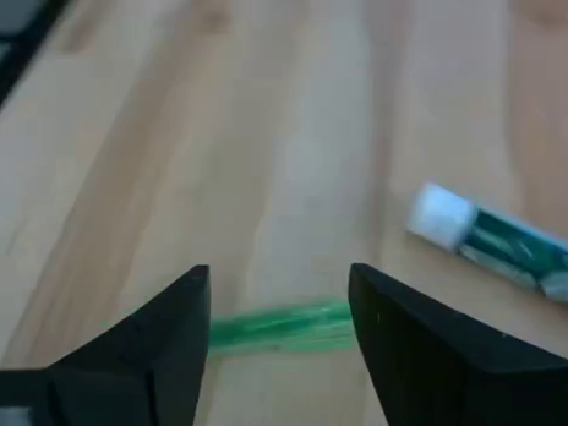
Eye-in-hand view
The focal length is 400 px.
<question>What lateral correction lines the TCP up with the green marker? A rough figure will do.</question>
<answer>3 in to the right</answer>
